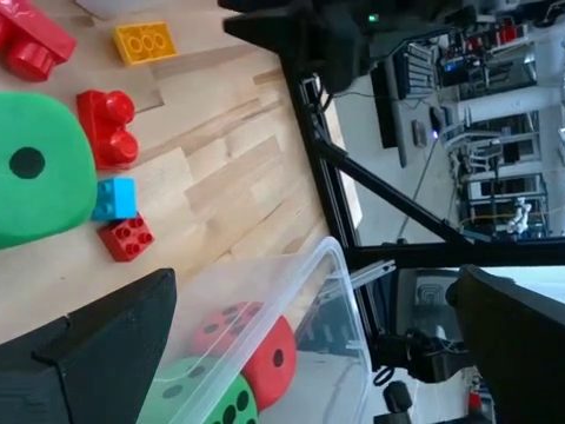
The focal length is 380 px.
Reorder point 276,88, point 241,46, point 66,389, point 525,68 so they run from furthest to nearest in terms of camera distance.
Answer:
point 525,68 → point 276,88 → point 241,46 → point 66,389

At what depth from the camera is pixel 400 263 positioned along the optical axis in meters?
0.672

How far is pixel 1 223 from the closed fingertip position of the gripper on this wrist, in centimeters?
16.4

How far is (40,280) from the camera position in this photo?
0.269 m

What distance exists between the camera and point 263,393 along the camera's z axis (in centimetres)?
35.1

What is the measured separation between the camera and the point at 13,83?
26.6 cm

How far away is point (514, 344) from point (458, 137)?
17.712 ft

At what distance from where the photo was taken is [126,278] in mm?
330

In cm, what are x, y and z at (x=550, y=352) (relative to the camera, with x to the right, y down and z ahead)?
(5.1, 2.7, 7.2)

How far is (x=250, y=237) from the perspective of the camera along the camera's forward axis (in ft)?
1.620

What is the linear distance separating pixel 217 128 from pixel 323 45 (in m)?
0.192

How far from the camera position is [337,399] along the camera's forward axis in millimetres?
403

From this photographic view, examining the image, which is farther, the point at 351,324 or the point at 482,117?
the point at 482,117

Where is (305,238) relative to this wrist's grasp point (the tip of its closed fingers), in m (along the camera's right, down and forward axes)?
(0.028, 0.023, 0.515)

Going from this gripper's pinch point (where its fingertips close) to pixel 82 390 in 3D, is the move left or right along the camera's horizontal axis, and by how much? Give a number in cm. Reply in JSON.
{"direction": "left", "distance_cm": 4.3}

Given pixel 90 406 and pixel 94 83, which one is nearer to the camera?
pixel 90 406

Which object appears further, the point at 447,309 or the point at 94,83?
the point at 447,309

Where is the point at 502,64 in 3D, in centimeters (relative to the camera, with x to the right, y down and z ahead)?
(259.4, -174.6, 451.0)

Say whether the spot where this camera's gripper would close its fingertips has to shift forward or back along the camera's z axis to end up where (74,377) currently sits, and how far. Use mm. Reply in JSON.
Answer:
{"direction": "back", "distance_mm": 47}

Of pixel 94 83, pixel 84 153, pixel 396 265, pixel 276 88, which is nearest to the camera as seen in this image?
pixel 84 153

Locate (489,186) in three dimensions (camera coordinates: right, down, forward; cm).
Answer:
(263.3, -32.3, 486.7)

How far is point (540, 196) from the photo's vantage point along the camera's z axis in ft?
15.064

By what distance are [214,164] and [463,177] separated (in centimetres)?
517.1

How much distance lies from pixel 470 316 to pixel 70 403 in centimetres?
9.0

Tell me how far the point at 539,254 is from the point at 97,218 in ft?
1.942

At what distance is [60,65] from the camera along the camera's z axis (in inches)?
11.68

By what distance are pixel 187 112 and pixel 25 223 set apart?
25.2cm
